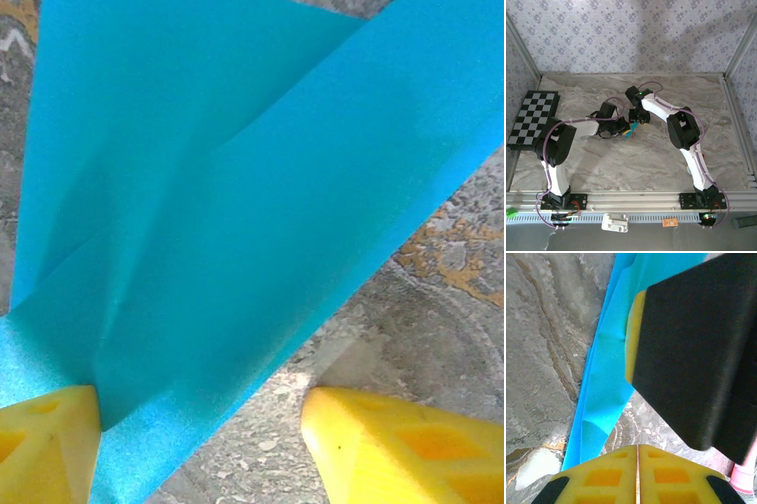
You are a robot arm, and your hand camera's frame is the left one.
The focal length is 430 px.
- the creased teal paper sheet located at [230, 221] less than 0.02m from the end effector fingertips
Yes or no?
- No
